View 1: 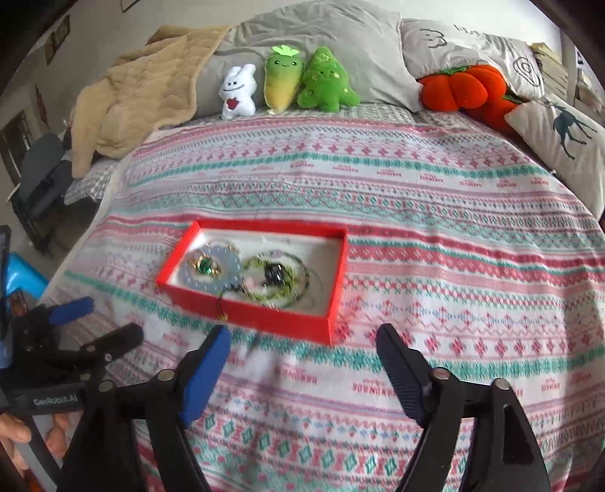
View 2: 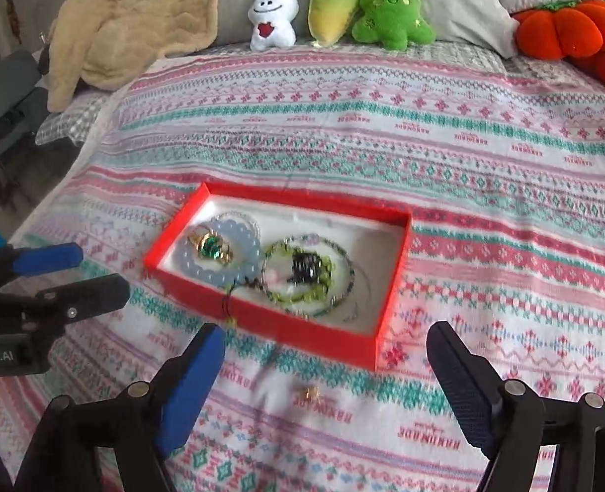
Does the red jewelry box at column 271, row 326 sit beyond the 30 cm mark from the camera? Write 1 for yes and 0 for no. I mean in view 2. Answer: 0
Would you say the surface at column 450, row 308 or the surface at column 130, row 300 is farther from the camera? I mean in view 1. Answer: The surface at column 130, row 300 is deeper.
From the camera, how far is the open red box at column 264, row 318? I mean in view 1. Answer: Around 18.8 cm.
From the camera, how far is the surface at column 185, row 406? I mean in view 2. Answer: Roughly 7.6 cm.
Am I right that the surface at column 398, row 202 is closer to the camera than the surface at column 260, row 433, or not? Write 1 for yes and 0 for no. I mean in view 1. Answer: 0
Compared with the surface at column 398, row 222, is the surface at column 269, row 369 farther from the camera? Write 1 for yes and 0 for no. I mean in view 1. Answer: 0
